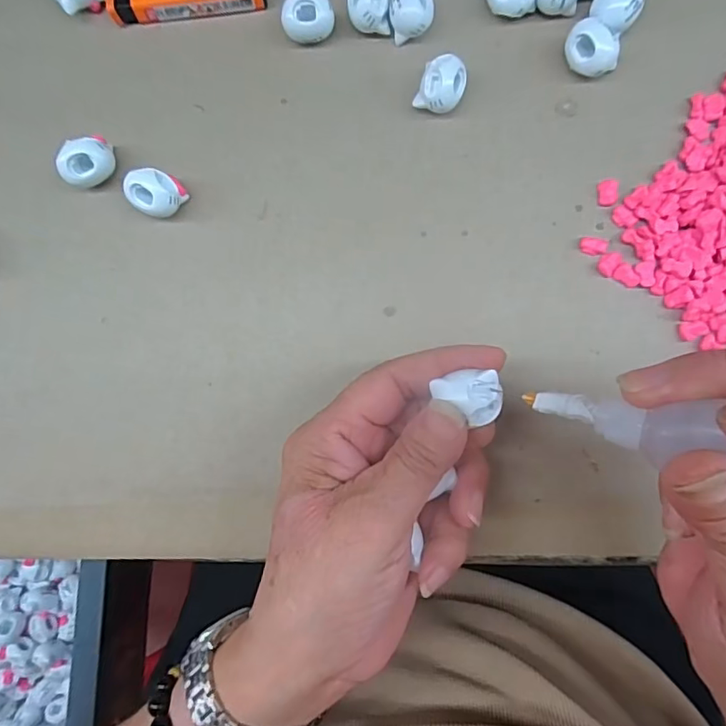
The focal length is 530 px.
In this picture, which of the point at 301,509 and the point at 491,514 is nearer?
the point at 301,509

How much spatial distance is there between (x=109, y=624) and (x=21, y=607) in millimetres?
135

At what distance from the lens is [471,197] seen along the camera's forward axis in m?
0.261

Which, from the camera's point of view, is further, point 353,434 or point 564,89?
point 564,89

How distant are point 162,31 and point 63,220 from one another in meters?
0.114

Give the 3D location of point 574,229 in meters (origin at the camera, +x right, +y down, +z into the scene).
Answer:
(0.102, -0.064, 0.253)

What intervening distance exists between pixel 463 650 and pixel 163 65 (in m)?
0.343

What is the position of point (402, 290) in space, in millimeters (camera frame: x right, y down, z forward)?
(19, -35, 259)

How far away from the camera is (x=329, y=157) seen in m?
0.268

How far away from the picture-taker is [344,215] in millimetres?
265

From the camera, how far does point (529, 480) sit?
0.243 m

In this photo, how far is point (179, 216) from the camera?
270mm

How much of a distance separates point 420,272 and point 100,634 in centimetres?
34.5

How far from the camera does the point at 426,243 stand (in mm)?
261

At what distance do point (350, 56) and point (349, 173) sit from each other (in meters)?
0.064

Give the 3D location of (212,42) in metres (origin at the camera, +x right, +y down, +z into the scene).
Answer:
(-0.079, -0.169, 0.281)

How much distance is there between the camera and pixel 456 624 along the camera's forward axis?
0.290 m

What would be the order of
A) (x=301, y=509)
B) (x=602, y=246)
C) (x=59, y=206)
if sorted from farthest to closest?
(x=59, y=206) → (x=602, y=246) → (x=301, y=509)

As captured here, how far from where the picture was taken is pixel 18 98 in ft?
0.924

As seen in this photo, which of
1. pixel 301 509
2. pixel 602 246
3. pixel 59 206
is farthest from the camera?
pixel 59 206

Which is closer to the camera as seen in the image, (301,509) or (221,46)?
(301,509)

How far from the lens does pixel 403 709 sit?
0.254m

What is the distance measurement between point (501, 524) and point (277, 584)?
114 mm
